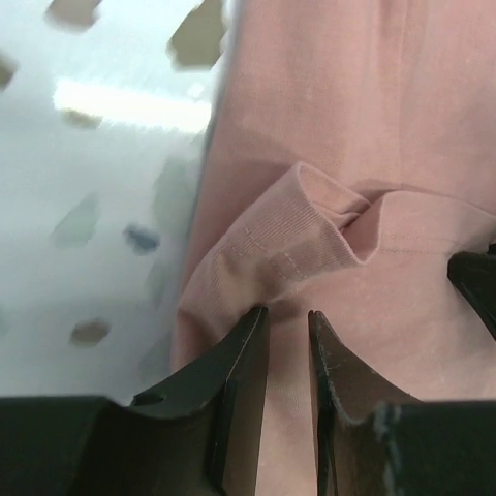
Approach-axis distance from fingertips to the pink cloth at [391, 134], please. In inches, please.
2.6 in
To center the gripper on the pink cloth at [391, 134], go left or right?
Right
